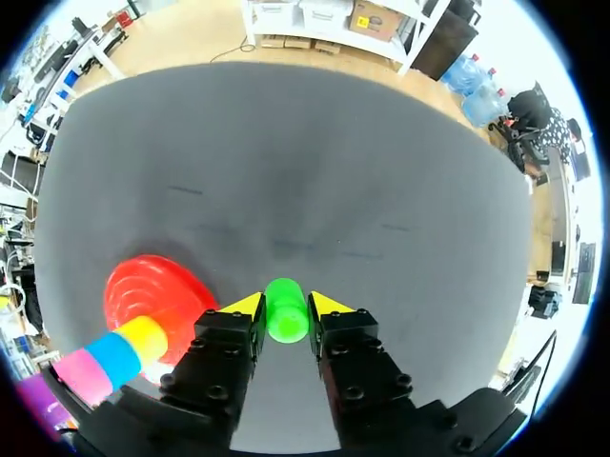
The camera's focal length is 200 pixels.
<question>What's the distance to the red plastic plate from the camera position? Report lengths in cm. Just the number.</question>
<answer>15.5</answer>
